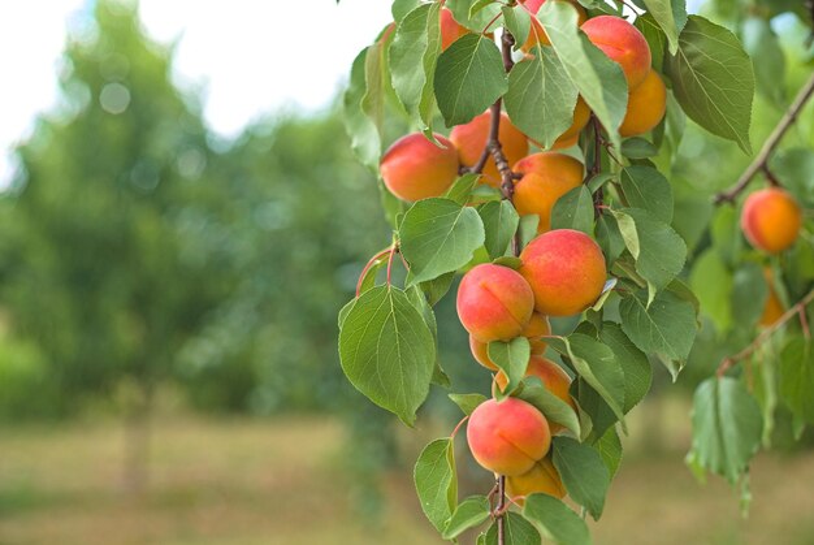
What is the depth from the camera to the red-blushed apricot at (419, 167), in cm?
108.0
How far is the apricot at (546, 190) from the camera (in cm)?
99.7
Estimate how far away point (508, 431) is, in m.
0.93
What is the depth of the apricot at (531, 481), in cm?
95.1
